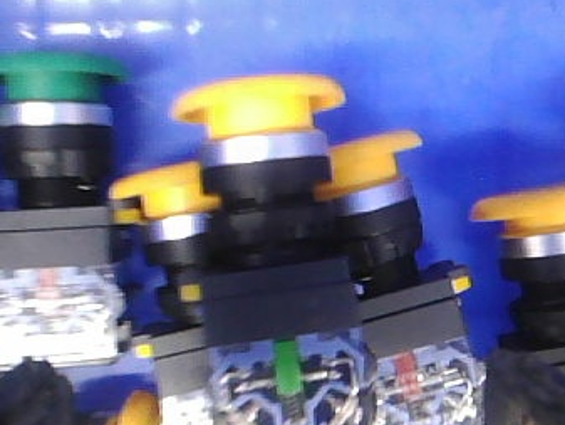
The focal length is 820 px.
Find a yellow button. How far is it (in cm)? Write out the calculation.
Pixel: (362, 163)
Endpoints: (360, 139), (374, 186)
Size in the image = √((374 - 360)² + (186 - 139)²) = 49 px
Actual size ≈ 1.2 cm
Distance from the camera = focal length × actual size / size in the image = 820 × 1.2 / 49 = 20.1 cm
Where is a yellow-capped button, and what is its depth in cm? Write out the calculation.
Pixel: (252, 104)
Endpoints: (173, 114), (345, 95)
Size in the image = √((345 - 173)² + (114 - 95)²) = 173 px
Actual size ≈ 3.7 cm
Distance from the camera = focal length × actual size / size in the image = 820 × 3.7 / 173 = 17.5 cm
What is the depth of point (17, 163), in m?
0.20
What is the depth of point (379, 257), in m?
0.19
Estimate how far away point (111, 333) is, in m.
0.20
